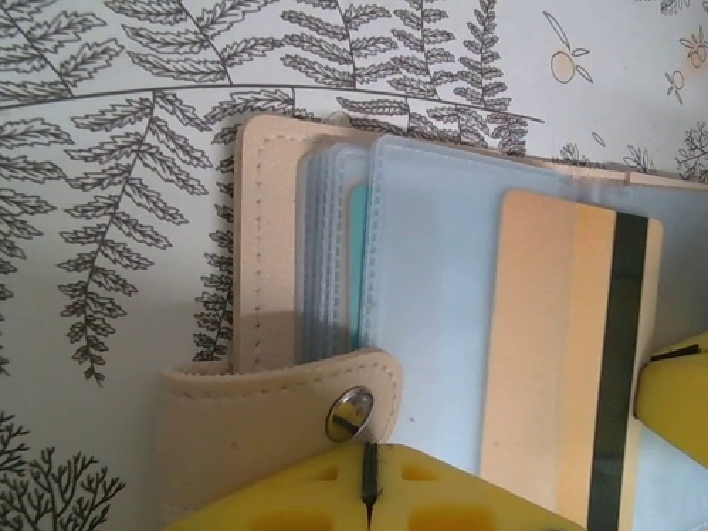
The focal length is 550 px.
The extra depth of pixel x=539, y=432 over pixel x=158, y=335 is 31 millimeters.
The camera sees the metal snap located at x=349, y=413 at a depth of 91 millimeters.
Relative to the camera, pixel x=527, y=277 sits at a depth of 115 millimeters.
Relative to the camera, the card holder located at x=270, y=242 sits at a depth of 92 millimeters.
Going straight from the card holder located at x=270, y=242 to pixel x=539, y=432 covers 72 millimeters.
